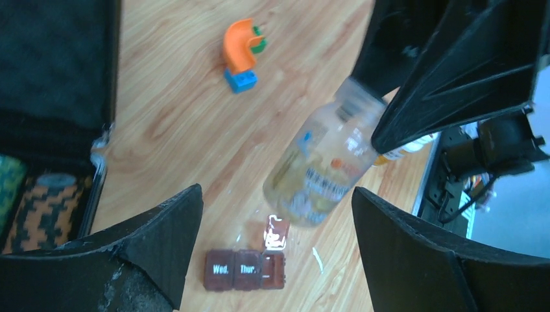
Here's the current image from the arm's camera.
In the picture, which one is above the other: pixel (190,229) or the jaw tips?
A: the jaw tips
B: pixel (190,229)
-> A
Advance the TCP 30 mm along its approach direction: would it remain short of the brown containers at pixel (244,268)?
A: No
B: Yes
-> A
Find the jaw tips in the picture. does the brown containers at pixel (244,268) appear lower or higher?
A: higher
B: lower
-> B
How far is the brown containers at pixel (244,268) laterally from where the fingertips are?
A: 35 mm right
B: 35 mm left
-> B
